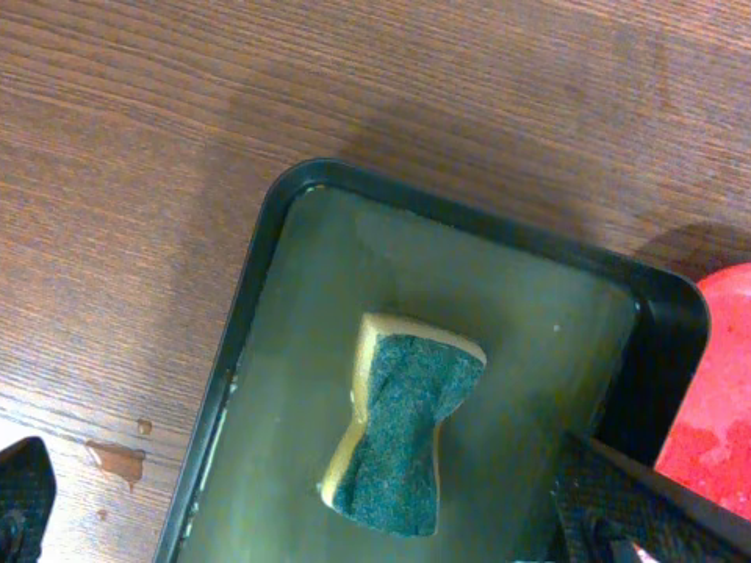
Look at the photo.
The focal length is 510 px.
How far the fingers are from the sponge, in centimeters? 13.1 centimetres
